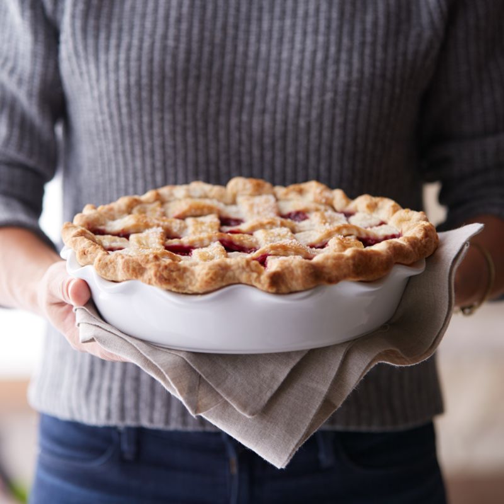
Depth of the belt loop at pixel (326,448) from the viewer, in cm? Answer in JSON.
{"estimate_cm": 85.3}
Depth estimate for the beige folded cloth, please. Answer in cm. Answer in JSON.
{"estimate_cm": 66.6}
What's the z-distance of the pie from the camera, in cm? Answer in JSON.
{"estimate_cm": 70.8}
